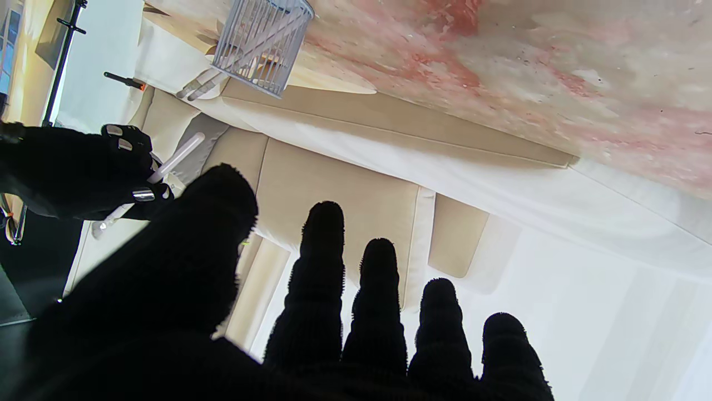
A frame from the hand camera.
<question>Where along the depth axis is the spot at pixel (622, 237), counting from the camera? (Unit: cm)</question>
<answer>42.1 centimetres</answer>
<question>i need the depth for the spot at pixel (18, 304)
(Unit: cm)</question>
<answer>314.8 centimetres</answer>
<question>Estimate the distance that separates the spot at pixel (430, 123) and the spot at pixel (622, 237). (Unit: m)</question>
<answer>0.335 metres</answer>
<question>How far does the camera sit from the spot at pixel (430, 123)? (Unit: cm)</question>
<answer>55.2 centimetres</answer>
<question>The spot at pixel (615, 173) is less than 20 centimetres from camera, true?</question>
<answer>no</answer>
